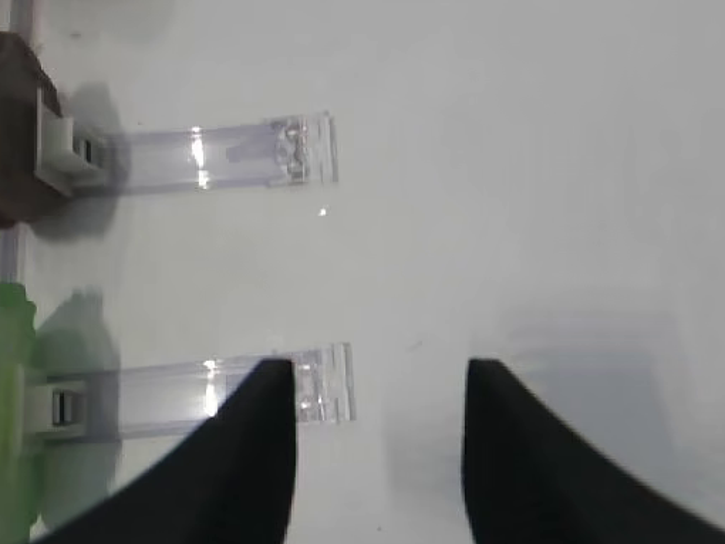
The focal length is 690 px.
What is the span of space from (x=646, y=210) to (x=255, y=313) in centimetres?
20.7

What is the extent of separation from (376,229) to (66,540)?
299mm

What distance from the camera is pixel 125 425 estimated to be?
0.343 m

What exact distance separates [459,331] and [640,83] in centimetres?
16.7

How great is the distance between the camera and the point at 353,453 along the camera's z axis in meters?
0.336

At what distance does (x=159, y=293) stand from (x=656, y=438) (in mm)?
254

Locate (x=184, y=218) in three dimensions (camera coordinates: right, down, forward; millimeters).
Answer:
(-93, -28, 366)

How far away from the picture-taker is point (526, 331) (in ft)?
1.131

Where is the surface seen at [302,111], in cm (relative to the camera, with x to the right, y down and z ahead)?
(-3.3, -8.7, 37.7)

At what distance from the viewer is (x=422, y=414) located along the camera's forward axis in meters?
0.339

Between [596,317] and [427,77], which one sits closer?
[596,317]

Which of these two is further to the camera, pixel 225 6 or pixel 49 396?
pixel 225 6

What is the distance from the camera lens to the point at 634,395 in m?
0.336

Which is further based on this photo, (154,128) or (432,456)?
(154,128)

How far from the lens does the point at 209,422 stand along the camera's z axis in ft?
0.316

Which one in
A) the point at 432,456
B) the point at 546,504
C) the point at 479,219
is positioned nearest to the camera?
the point at 546,504

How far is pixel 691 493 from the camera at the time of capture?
325 millimetres

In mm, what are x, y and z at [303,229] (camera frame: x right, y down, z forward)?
(-31, -22, 362)

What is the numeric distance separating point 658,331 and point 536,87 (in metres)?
0.143

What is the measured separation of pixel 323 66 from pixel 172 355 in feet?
0.574

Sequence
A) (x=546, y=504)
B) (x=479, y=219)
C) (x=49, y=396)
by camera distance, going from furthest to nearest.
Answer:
(x=479, y=219) → (x=49, y=396) → (x=546, y=504)

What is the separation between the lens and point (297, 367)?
1.135ft

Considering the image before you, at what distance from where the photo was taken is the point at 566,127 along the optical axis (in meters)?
0.367
